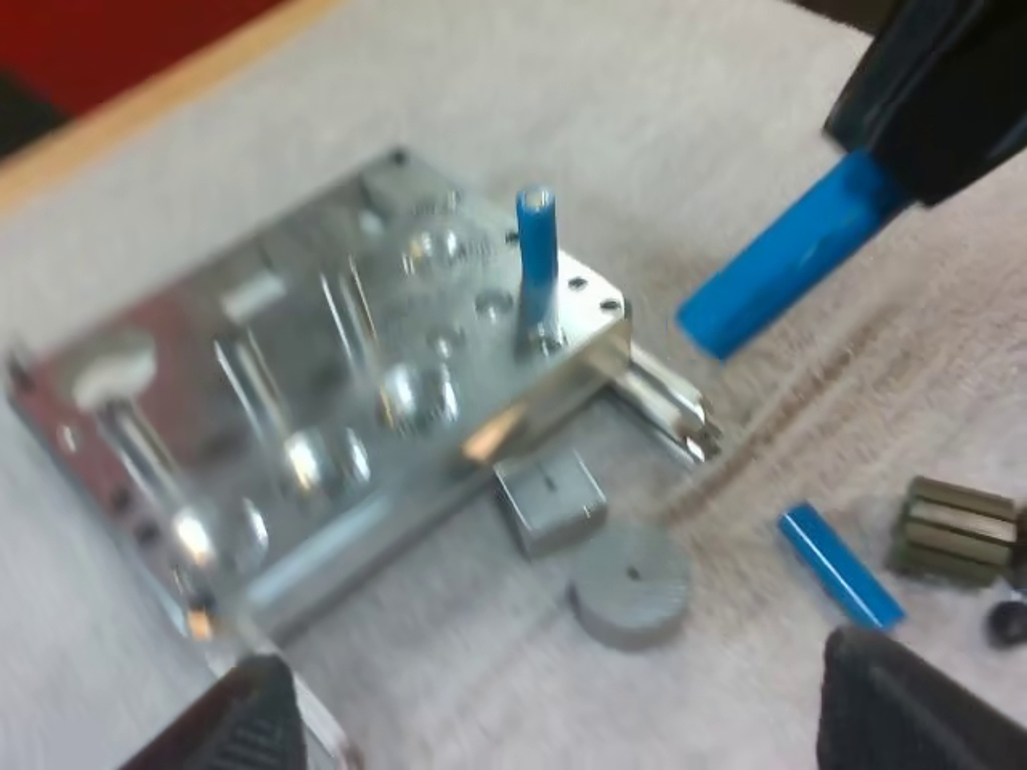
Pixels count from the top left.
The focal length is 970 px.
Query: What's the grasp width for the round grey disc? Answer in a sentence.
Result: The round grey disc is roughly 0.048 m across.
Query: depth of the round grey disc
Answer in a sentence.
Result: The camera is separated from the round grey disc by 0.410 m.
